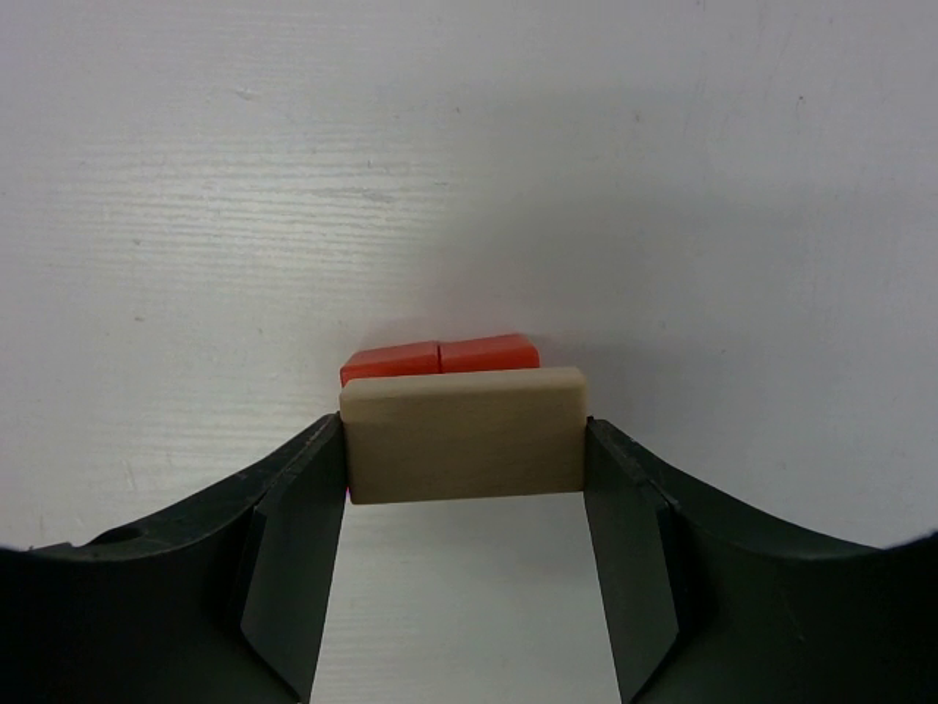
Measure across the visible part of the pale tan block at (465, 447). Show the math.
Actual span: about 3.1 cm
Edge pixels: (461, 374), (468, 497)
Apparent span = sqrt((468 - 461)^2 + (497 - 374)^2) = 123 px
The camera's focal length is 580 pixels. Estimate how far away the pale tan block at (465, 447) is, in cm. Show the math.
Distance = focal length * actual span / apparent span = 580 * 3.1 / 123 = 14.6 cm
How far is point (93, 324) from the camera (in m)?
0.192
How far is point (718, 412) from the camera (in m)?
0.208
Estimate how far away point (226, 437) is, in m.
0.201
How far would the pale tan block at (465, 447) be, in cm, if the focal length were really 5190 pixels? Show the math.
Distance = focal length * actual span / apparent span = 5190 * 3.1 / 123 = 130.8 cm
